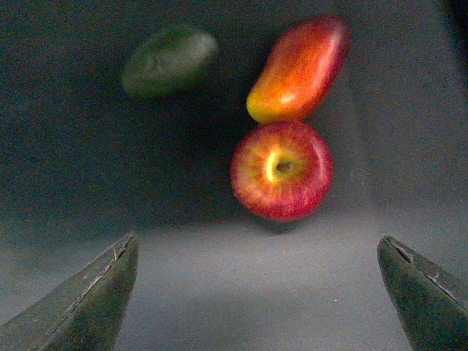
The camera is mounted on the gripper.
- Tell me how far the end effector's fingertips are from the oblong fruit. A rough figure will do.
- around 184 millimetres
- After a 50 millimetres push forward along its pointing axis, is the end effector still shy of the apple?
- yes
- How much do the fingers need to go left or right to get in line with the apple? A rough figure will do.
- right: 26 millimetres
